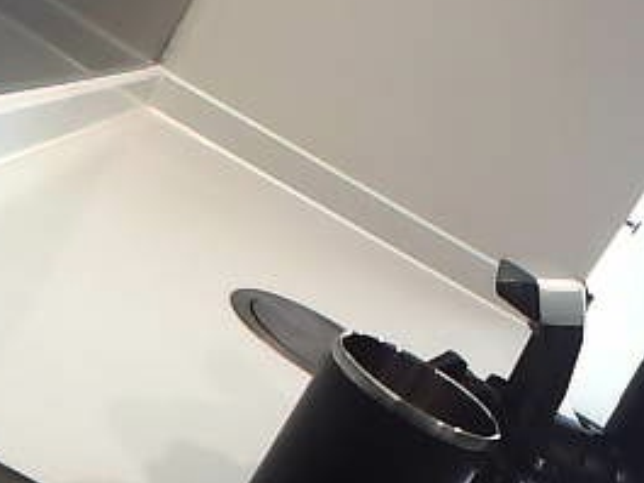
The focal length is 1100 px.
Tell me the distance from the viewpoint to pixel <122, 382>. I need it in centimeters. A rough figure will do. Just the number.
62
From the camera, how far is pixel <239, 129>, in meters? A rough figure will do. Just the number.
1.39
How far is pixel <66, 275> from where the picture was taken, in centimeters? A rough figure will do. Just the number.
72
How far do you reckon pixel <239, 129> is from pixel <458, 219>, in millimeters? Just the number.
299
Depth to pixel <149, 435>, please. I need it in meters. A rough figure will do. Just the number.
0.57
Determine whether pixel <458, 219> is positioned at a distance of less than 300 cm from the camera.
yep
